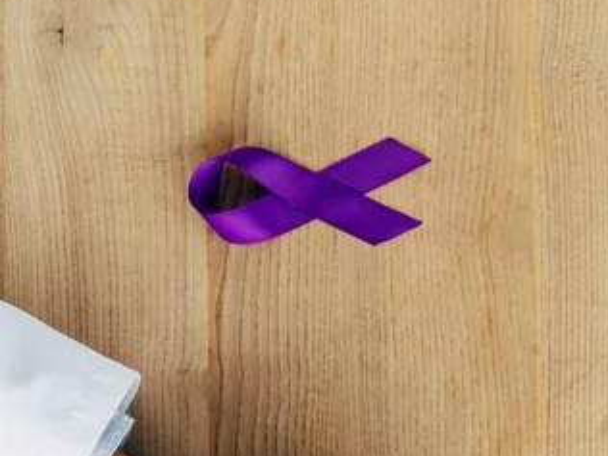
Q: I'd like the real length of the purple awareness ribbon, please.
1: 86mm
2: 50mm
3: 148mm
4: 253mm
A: 3
